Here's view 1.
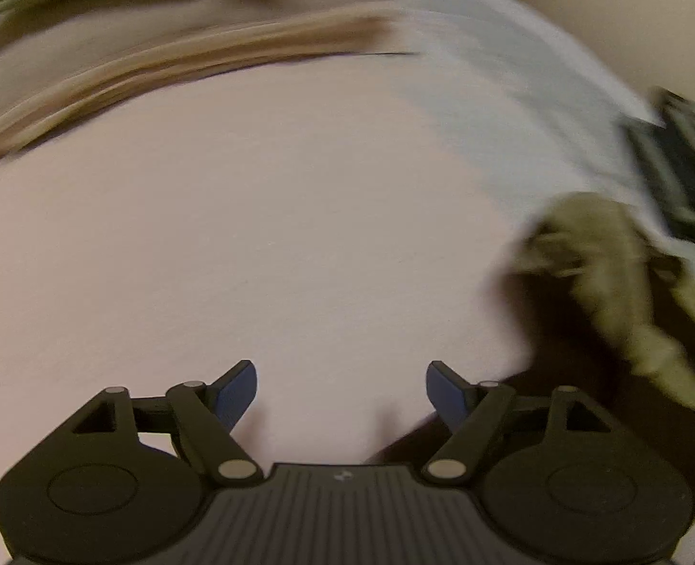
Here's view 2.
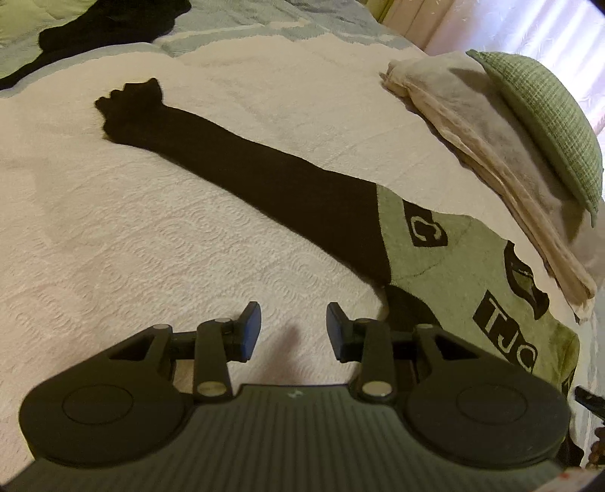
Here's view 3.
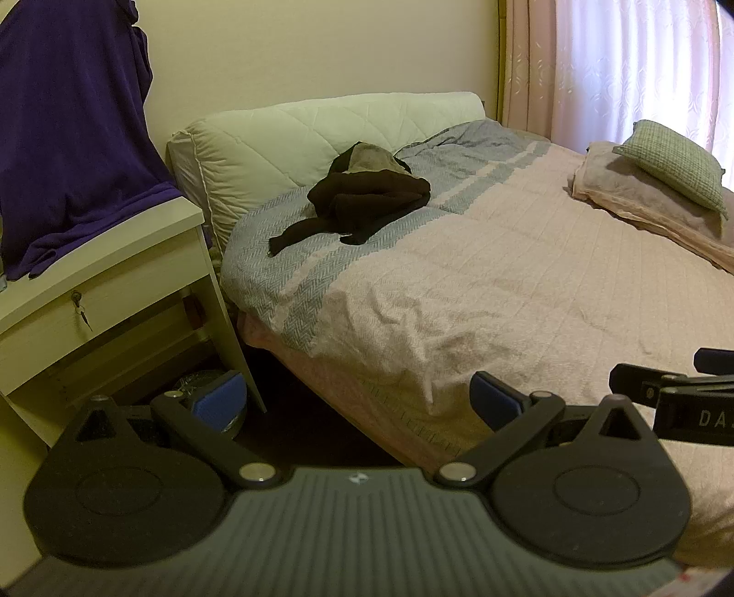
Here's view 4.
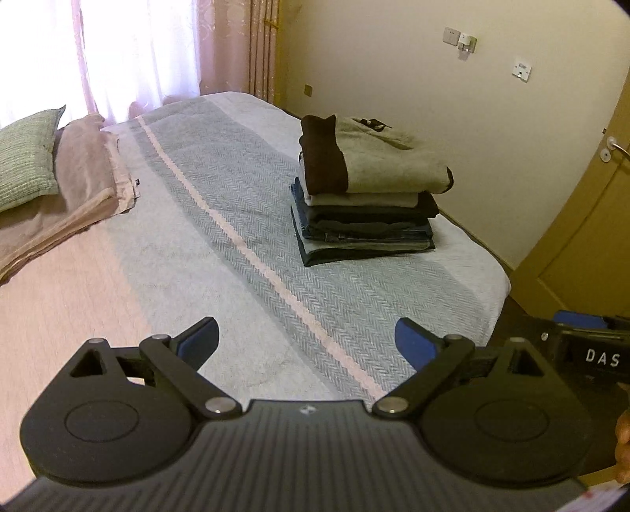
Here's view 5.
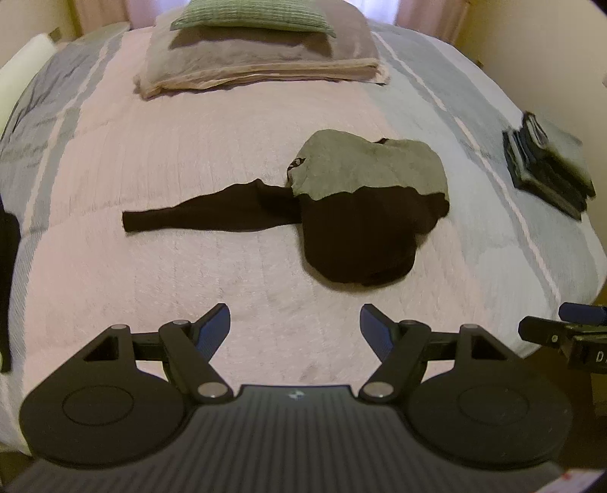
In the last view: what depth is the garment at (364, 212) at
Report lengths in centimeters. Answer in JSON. {"value_cm": 45.3}
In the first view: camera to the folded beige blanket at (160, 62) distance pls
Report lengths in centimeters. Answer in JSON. {"value_cm": 34.4}
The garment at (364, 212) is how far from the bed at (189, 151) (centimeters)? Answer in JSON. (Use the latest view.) {"value_cm": 39.3}
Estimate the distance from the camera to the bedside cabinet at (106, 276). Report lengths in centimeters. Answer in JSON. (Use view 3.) {"value_cm": 50.8}
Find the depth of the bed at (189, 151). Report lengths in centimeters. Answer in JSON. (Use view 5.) {"value_cm": 56.1}
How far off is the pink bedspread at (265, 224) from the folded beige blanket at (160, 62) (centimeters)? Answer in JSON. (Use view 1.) {"value_cm": 29.8}
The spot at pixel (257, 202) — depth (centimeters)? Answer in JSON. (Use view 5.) {"value_cm": 50.1}
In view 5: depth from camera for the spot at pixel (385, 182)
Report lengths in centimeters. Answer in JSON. {"value_cm": 49.0}
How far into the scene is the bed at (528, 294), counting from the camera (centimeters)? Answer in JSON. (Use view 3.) {"value_cm": 52.5}
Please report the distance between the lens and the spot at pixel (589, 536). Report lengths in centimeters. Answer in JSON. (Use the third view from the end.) {"value_cm": 3.6}
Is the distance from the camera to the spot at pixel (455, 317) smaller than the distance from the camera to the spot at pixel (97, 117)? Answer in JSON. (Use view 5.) {"value": true}
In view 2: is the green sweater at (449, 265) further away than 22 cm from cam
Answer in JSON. {"value": true}
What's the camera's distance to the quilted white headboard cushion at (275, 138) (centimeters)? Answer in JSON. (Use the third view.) {"value_cm": 82.8}
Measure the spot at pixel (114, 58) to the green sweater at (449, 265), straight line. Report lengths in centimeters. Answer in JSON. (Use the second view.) {"value_cm": 51.7}
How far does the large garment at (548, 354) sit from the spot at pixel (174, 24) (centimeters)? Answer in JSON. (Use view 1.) {"value_cm": 56.3}
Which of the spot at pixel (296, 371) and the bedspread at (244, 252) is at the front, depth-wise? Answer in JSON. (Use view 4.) {"value": "spot at pixel (296, 371)"}
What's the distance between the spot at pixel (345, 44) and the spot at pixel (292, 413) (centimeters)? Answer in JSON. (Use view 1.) {"value_cm": 50.3}
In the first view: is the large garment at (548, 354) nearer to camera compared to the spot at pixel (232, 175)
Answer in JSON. {"value": true}
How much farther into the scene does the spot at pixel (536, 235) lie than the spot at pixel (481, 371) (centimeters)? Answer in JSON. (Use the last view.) {"value_cm": 48.7}
